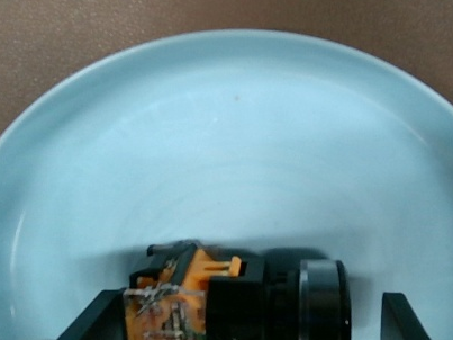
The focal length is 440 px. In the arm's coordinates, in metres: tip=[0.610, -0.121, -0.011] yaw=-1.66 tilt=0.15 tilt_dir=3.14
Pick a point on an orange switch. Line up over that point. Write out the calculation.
Orange switch: at (237, 321)
Going straight down, the gripper lands at: (252, 316)
Gap right in the picture ≈ -0.002 m
Gap up in the picture ≈ 0.023 m
Picture right, in the arm's axes = (cos(yaw), sin(yaw)) = (cos(-1.66), sin(-1.66)) = (-0.089, -0.996)
Picture up, in the arm's axes = (-sin(yaw), cos(yaw)) = (0.996, -0.089)
Move = gap right · picture right + gap up · picture up = -0.002 · (-0.089, -0.996) + 0.023 · (0.996, -0.089) = (0.023, 0.000) m
Target = tip + move = (0.610, -0.121) + (0.023, 0.000) = (0.633, -0.121) m
Length of the move = √(0.023² + 0.000²) = 0.023 m
Already lined up (within 0.02 m)? 0.023 ≥ 0.02, so no
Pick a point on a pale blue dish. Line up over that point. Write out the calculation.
Pale blue dish: at (253, 101)
Going straight down, the gripper lands at: (252, 316)
Gap right in the picture ≈ 0.004 m
Gap up in the picture ≈ 0.083 m
Picture right, in the arm's axes = (cos(yaw), sin(yaw)) = (cos(-1.66), sin(-1.66)) = (-0.089, -0.996)
Picture up, in the arm's axes = (-sin(yaw), cos(yaw)) = (0.996, -0.089)
Move = gap right · picture right + gap up · picture up = 0.004 · (-0.089, -0.996) + 0.083 · (0.996, -0.089) = (0.082, -0.011) m
Target = tip + move = (0.610, -0.121) + (0.082, -0.011) = (0.692, -0.132) m
Length of the move = √(0.082² + (-0.011)²) = 0.083 m
Already lined up (within 0.02 m)? 0.083 ≥ 0.02, so no
